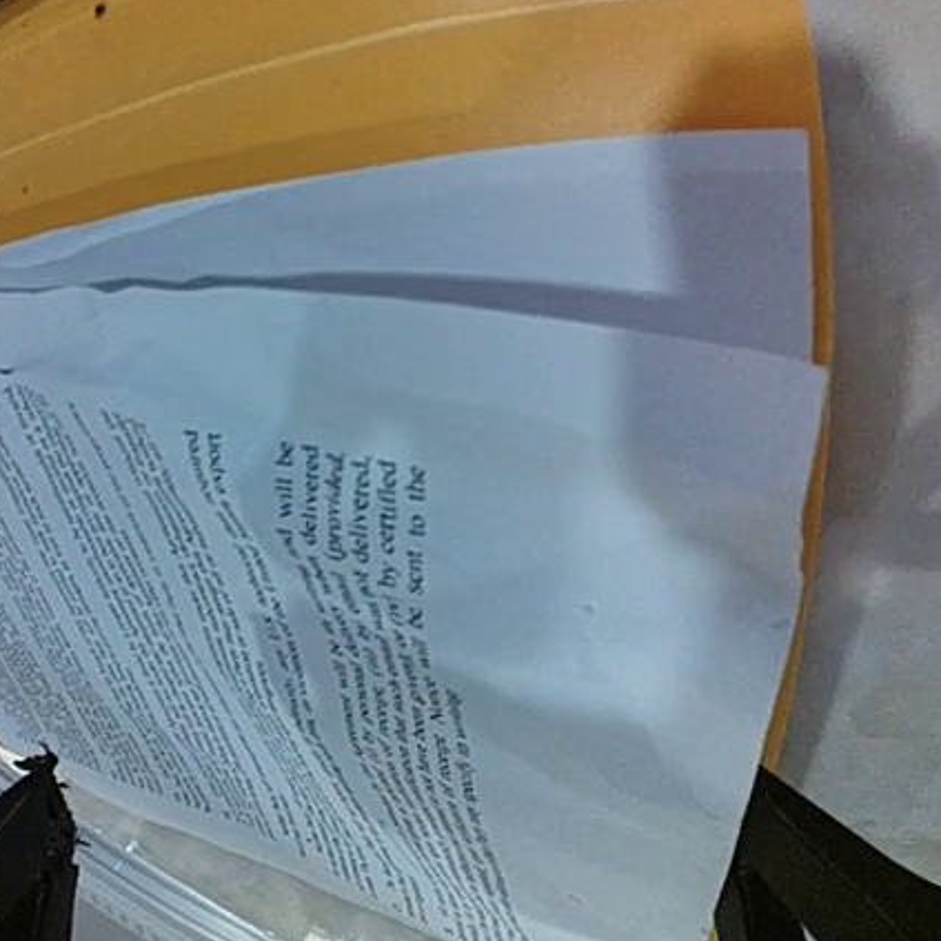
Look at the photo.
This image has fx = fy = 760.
1. If air were blown at the folder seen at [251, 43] from the photo's middle outward, which way would the folder be pushed, left or right?
left
2. Which border of the frame, left or right, lies furthest from the folder?
right
